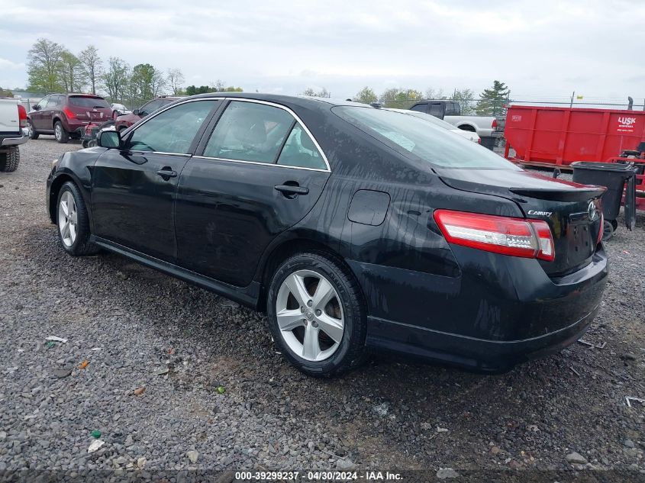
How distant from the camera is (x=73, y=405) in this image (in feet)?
8.88

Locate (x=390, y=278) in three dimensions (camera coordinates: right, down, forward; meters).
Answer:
(0.34, 0.18, 2.61)

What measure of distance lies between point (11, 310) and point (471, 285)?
10.6 ft

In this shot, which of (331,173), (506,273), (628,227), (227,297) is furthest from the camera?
(628,227)

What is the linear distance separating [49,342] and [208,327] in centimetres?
101

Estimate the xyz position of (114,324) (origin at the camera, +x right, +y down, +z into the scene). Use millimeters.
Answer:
(-1441, 577, 3658)

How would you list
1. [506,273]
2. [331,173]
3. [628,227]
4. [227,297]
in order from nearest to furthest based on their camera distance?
[506,273]
[331,173]
[227,297]
[628,227]

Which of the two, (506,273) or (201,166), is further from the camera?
(201,166)

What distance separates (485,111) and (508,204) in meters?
25.7

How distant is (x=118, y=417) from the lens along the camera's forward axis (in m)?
2.64

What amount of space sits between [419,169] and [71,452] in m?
2.11

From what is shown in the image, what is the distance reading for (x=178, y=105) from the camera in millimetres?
4059

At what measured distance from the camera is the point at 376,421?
2.74m

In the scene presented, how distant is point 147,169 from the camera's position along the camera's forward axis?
3.92 metres

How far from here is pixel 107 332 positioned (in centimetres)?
354

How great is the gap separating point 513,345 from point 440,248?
1.81 ft

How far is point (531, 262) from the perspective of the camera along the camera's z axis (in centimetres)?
239

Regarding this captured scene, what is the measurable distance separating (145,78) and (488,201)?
4826 cm

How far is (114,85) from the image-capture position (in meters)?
45.9

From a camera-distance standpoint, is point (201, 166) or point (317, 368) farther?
point (201, 166)

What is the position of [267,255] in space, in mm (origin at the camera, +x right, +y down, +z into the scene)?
(-327, 86, 3133)

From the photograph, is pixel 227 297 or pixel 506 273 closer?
pixel 506 273

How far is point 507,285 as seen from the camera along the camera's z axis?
2352 millimetres
